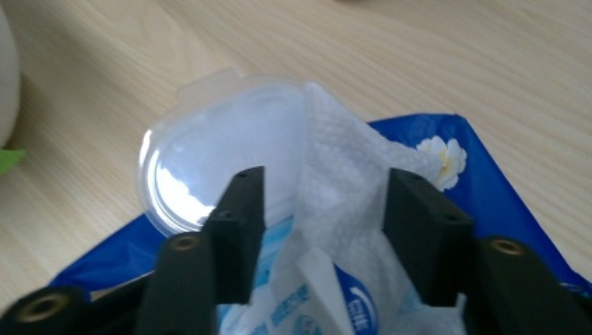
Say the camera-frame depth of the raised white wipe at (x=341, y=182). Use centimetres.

10.0 cm

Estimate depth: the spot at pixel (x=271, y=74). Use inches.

7.5 in

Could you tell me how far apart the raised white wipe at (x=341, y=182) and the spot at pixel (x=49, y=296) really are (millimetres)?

77 mm

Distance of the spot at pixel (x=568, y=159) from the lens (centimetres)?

17.7 cm

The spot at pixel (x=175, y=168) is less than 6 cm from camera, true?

no

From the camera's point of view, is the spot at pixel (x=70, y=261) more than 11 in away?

no

